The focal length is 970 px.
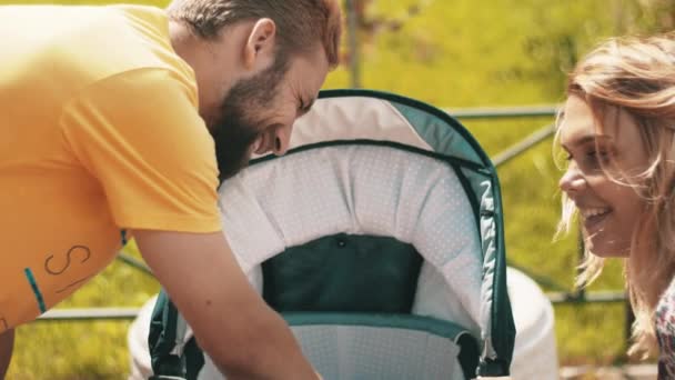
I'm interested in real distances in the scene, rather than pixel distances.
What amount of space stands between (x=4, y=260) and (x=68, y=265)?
10 centimetres

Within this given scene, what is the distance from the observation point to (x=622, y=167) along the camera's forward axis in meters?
1.87

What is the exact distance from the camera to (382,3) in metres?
6.06

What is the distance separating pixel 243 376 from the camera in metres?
1.49

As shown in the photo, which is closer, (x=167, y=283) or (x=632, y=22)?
(x=167, y=283)

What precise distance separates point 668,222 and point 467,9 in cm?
439

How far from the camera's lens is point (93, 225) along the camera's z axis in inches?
60.2

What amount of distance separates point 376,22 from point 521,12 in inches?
91.9

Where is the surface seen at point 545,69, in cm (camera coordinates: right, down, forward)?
(113, -65, 528)

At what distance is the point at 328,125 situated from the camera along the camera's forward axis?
2.40 meters

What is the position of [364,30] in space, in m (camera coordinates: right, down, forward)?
(0.11, -0.63, 3.84)

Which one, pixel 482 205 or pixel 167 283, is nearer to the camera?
pixel 167 283

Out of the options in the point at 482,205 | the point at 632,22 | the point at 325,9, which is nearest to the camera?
the point at 325,9

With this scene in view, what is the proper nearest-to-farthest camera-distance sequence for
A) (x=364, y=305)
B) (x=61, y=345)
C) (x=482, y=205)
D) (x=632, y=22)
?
(x=482, y=205) → (x=364, y=305) → (x=61, y=345) → (x=632, y=22)

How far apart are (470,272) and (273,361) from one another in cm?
82

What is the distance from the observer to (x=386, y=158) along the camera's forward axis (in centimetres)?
244

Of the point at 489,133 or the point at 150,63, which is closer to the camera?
the point at 150,63

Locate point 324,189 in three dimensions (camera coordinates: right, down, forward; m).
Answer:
(-0.03, 0.00, 2.46)

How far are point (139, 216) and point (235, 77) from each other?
0.34 meters

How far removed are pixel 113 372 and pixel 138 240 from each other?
6.82ft

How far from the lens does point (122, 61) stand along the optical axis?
1.39 metres

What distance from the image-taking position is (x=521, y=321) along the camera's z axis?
2.36 m

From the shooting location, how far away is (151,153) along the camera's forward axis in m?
1.38
